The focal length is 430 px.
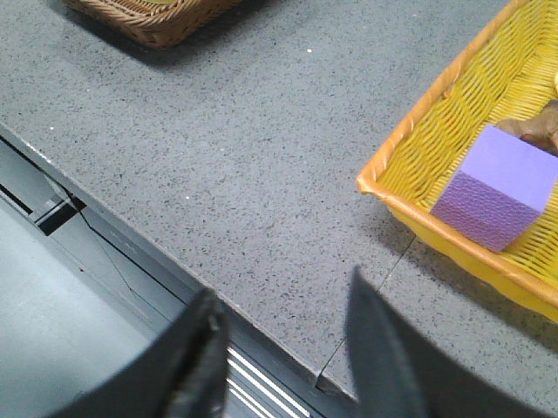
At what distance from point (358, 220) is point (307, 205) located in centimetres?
4.6

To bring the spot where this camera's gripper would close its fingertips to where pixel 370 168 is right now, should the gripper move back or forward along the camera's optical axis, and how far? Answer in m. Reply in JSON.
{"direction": "forward", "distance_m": 0.191}

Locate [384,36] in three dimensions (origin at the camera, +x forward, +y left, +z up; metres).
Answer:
(0.523, -0.131, 0.197)

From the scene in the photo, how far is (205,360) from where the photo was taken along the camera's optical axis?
0.089 meters

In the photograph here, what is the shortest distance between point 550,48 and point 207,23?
0.396 metres

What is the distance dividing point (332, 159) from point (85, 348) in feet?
3.231

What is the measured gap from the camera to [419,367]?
7.3 centimetres

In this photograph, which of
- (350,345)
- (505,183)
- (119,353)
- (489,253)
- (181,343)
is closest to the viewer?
(181,343)

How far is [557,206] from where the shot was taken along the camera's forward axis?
0.370m

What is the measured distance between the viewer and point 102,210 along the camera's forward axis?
38.4 cm

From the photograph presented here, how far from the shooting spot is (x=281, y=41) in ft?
1.682

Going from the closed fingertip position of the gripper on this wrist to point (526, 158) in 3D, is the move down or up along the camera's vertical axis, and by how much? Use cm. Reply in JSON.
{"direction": "up", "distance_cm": 6.1}

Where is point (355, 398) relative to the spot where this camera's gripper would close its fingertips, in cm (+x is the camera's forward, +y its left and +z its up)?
(17.2, -5.0, -10.1)

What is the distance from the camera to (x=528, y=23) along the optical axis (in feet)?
1.495

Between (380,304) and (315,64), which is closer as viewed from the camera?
(380,304)

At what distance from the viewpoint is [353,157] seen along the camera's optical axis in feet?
1.345

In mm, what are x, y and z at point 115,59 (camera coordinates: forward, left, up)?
(486, 181, 157)

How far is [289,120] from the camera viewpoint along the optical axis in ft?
1.434

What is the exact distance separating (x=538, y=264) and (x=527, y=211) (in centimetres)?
6.8

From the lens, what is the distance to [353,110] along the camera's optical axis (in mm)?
448

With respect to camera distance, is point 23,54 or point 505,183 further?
point 23,54

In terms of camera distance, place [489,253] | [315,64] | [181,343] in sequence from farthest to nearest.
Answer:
[315,64], [489,253], [181,343]

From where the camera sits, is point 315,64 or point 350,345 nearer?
point 350,345

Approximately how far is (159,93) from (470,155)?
31.1 centimetres

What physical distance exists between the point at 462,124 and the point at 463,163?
0.107 meters

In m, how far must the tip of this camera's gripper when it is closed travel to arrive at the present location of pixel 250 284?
0.221

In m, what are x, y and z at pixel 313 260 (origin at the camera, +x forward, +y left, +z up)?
(0.346, -0.030, -0.050)
